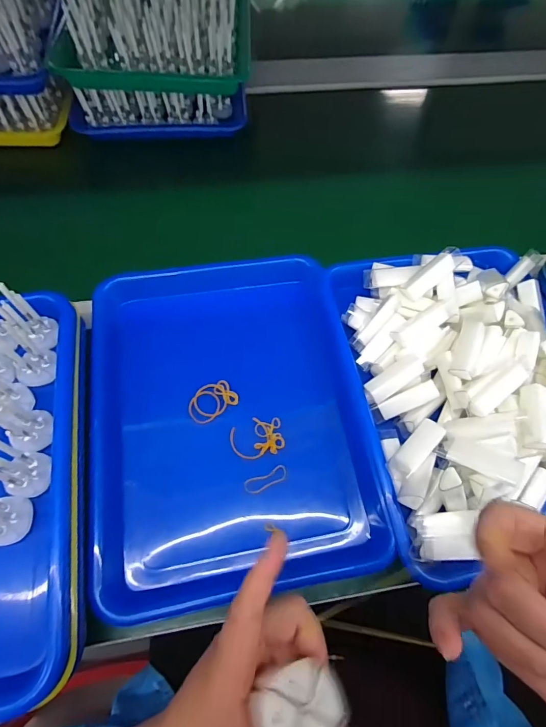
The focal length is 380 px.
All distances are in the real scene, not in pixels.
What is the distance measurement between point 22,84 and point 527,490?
2.417 ft

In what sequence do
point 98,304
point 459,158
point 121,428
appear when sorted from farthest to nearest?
point 459,158 → point 98,304 → point 121,428

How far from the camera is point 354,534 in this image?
12.64 inches

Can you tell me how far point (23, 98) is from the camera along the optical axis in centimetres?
53.3

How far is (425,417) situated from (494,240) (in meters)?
1.661

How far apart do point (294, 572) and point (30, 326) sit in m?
0.326

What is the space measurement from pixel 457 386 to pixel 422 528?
132 millimetres

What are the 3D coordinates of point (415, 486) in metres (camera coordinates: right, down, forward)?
(0.118, 0.104, 0.303)

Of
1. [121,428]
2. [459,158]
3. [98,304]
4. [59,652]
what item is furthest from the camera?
[459,158]

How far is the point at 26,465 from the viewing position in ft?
1.007

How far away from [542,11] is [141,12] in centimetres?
112.0

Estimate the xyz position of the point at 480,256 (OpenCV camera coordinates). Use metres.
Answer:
(0.241, -0.122, 0.442)

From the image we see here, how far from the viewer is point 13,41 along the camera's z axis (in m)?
0.494

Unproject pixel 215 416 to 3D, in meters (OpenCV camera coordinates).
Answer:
(-0.056, 0.055, 0.373)

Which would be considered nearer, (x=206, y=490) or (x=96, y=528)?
(x=96, y=528)

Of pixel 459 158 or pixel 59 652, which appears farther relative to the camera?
pixel 459 158

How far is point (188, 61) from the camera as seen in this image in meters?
0.504

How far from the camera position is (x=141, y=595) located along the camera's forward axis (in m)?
0.295

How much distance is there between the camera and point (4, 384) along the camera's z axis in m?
0.348

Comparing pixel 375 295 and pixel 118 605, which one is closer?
pixel 118 605

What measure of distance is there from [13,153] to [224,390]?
60.0 centimetres

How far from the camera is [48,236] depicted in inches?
31.83

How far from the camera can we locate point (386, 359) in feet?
1.208
